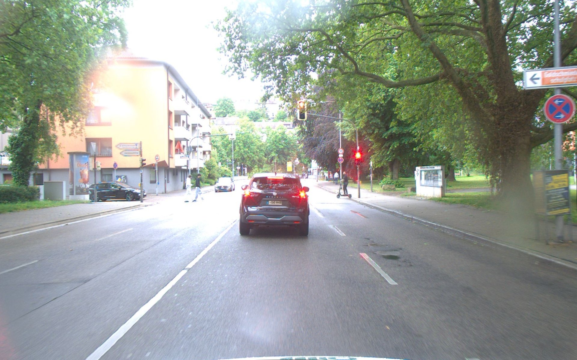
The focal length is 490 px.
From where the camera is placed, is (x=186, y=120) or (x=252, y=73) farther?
(x=186, y=120)

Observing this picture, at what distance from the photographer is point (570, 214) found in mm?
14473

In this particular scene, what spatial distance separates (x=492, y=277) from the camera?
7667mm

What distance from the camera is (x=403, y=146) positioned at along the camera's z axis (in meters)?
45.4

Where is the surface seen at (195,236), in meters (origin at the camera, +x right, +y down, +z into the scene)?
(-2.52, 1.46, 12.54)

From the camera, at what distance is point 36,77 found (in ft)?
64.7

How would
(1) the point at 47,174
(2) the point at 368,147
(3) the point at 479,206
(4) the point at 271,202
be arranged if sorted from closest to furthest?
(4) the point at 271,202 < (3) the point at 479,206 < (1) the point at 47,174 < (2) the point at 368,147

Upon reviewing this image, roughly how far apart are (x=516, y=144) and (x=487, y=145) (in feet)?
3.90

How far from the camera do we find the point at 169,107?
47.6m

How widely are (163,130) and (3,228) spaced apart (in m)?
30.6

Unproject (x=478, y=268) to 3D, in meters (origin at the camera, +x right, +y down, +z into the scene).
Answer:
(3.26, 1.52, 8.51)

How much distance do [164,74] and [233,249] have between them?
37.7 m

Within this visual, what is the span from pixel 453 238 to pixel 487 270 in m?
4.52

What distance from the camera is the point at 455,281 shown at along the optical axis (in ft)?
24.0

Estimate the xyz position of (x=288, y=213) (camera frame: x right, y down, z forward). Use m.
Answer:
(-0.12, 0.87, 11.99)

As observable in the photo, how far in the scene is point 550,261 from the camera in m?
9.08

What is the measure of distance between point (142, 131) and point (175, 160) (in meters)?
6.42

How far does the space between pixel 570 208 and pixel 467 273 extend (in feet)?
33.4

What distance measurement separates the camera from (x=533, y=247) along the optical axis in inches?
396

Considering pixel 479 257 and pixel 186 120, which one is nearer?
pixel 479 257

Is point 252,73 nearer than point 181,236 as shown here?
No

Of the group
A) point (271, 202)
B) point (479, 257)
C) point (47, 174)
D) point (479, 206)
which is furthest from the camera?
point (47, 174)

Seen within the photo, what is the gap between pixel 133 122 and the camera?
44.7 m
